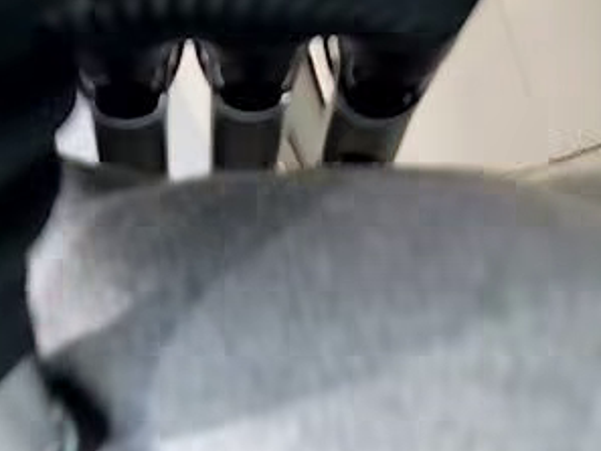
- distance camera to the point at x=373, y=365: 0.08 m.
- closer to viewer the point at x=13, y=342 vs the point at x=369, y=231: The point at x=13, y=342.
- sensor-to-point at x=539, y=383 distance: 0.08 m.
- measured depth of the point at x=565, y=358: 0.08 m.
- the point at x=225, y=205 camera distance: 0.10 m.
